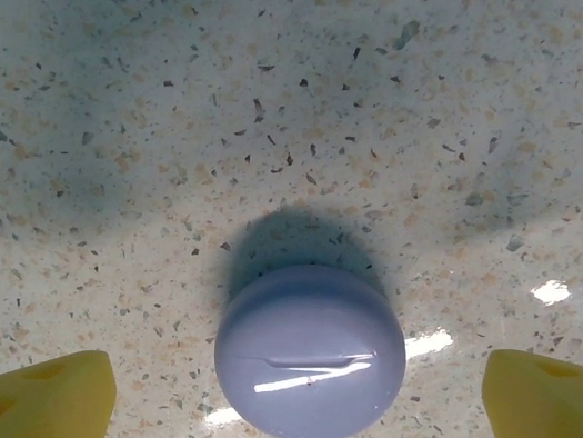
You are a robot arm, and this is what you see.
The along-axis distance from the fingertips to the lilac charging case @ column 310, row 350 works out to 9 mm.
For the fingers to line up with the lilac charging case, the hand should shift 3 mm to the right.
